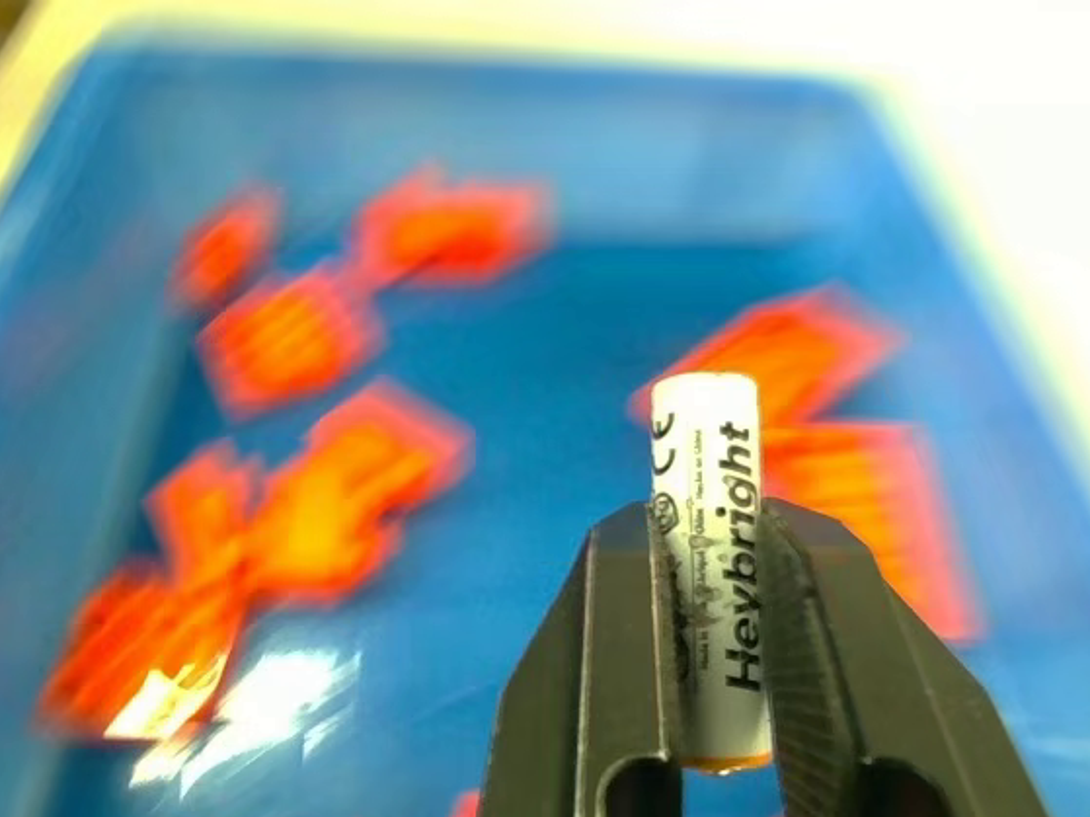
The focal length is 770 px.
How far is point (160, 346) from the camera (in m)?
0.207
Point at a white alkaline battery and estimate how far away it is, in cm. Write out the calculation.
Location: (706, 414)
Endpoints: (702, 372), (716, 768)
Span in the image = sqrt((716 - 702)^2 + (768 - 372)^2) = 396 px
Actual span ≈ 4.7 cm
Depth = focal length * actual span / span in the image = 770 * 4.7 / 396 = 9.1 cm
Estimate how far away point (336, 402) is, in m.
0.206
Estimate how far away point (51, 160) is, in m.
0.180
